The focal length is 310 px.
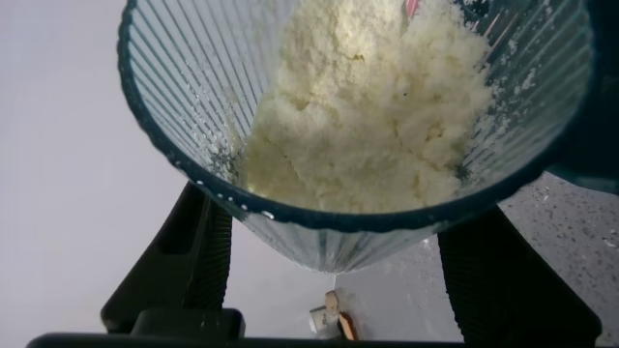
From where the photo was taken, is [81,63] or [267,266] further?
[267,266]

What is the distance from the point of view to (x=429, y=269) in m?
0.433

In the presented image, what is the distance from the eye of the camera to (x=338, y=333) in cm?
123.9

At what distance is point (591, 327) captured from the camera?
0.067 m

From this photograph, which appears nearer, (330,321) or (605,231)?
(605,231)

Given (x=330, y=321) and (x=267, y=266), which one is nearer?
(x=267, y=266)

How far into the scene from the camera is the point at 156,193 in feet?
2.096

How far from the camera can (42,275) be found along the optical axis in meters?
0.656

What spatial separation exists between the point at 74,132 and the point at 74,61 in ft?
0.402

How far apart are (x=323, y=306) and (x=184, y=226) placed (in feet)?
4.171

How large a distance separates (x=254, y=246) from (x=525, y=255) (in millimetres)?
846

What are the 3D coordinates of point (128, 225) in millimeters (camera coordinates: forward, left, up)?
(662, 374, -113)

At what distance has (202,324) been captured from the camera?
6.4cm

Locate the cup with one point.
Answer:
[349,115]

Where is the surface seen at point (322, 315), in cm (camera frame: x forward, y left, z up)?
(125.9, -7.7, -57.8)

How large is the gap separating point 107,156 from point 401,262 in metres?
0.559

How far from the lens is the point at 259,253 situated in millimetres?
908

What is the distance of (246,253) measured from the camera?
0.887 metres
